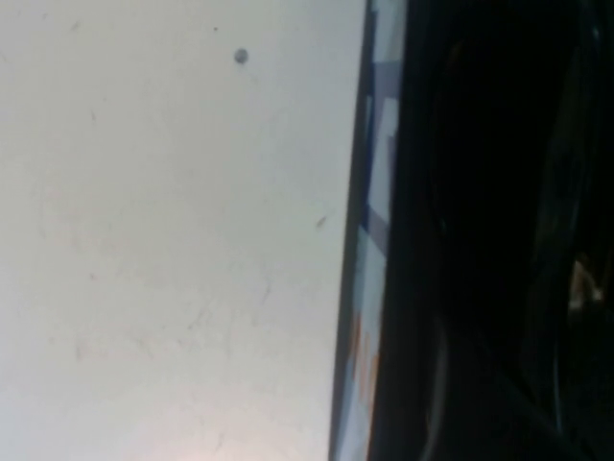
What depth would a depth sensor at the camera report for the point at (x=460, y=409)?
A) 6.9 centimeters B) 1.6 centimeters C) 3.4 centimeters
A
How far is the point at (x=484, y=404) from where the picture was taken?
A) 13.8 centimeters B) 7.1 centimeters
B
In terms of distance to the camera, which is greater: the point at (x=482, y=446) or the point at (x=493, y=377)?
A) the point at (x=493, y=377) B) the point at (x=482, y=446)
A
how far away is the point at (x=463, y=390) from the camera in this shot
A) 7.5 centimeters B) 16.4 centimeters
A
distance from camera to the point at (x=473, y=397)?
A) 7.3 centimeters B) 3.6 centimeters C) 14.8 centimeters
A
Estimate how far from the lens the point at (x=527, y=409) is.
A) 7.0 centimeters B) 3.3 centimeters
A
